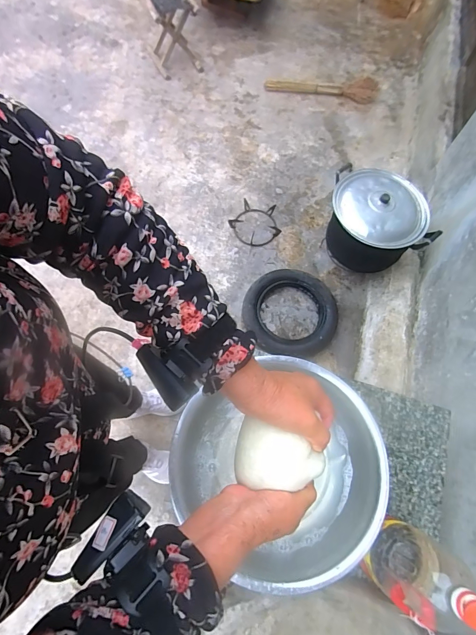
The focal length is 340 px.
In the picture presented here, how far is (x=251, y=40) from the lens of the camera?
2006 millimetres

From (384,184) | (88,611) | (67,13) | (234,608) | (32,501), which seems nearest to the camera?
(32,501)

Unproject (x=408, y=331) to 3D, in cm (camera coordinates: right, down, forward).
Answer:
(62.4, 5.5, 124.0)

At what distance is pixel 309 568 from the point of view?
55.7cm

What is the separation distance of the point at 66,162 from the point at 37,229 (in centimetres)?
4.5

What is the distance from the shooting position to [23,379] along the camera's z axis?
0.576 feet

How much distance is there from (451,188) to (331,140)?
70.5cm

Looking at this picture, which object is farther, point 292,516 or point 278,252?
point 278,252

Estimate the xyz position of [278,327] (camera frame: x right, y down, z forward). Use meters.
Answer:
(0.158, 0.041, 1.332)

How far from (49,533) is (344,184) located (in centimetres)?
123.7

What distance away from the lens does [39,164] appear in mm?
202

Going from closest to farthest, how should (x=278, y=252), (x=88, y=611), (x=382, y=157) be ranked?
(x=88, y=611) → (x=278, y=252) → (x=382, y=157)

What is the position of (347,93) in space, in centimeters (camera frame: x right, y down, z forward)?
(59.3, -121.2, 186.6)

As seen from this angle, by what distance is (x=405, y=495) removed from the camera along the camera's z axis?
68.7 centimetres

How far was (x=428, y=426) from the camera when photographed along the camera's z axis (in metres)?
0.729

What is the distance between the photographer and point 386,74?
6.242ft

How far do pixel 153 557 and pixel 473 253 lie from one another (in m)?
1.108

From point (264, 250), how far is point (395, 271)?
0.530 m

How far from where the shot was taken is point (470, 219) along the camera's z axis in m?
1.059

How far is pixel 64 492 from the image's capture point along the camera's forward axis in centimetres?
20.0

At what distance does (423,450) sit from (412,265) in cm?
84.6

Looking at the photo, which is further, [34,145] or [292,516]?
[292,516]

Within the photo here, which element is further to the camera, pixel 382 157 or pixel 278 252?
pixel 382 157
